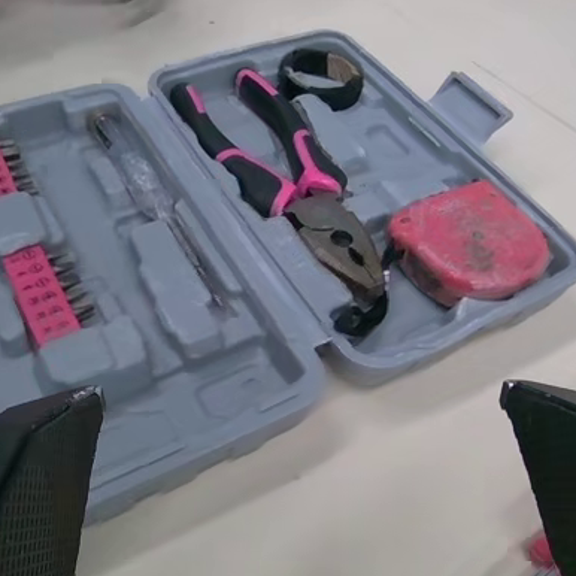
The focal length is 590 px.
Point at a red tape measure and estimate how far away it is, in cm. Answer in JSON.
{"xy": [467, 242], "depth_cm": 24.0}
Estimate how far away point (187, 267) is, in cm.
23.4
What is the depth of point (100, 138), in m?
0.280
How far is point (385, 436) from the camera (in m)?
0.206
